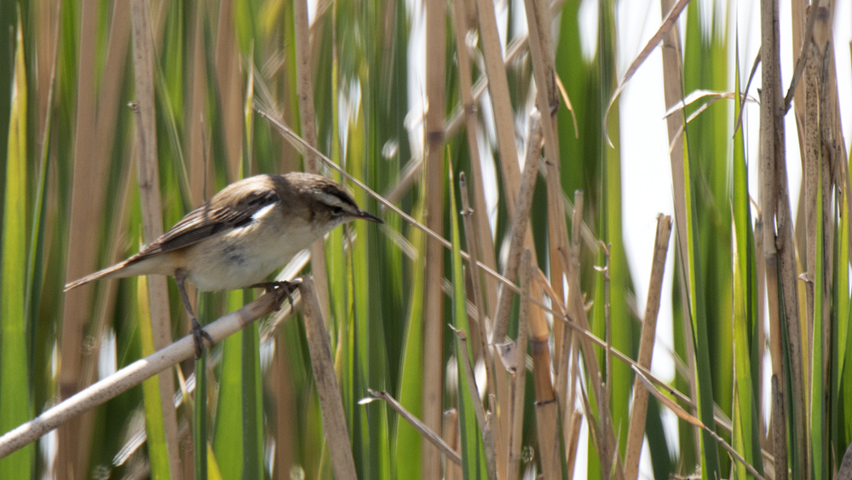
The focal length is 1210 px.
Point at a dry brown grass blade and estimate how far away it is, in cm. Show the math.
Position in the image: (463, 253)
Endpoints: (259, 110), (688, 400)
Size in the image = sqrt((688 - 259)**2 + (400 - 110)**2) = 518 px
True size ~ 18.5 cm
Depth = focal length * true size / size in the image = 1210 * 18.5 / 518 = 43.2 cm
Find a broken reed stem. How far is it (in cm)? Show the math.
Position in the image: (567, 331)
Endpoints: (569, 471), (577, 190)
Size in the image = sqrt((577 - 569)**2 + (471 - 190)**2) = 281 px
True size ~ 10.0 cm
Depth = focal length * true size / size in the image = 1210 * 10.0 / 281 = 43.1 cm
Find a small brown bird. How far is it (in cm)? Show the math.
Position in the image: (241, 237)
Endpoints: (65, 288), (346, 193)
Size in the image = sqrt((346 - 65)**2 + (288 - 193)**2) = 297 px
True size ~ 12.3 cm
Depth = focal length * true size / size in the image = 1210 * 12.3 / 297 = 50.1 cm
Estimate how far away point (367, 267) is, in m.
0.48
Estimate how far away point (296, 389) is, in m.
0.52
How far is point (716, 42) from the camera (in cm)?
52.2
